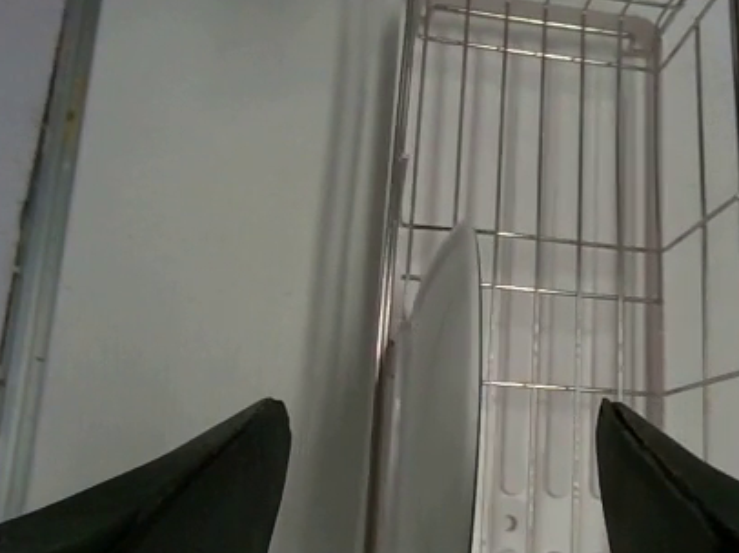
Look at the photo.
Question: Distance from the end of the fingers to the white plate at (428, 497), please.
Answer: 8.6 cm.

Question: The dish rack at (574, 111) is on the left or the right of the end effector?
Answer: right

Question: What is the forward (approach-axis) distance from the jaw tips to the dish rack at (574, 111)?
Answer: Approximately 35.4 cm.

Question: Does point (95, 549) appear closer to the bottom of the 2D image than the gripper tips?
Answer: Yes.

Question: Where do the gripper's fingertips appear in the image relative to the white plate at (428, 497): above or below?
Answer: Above.

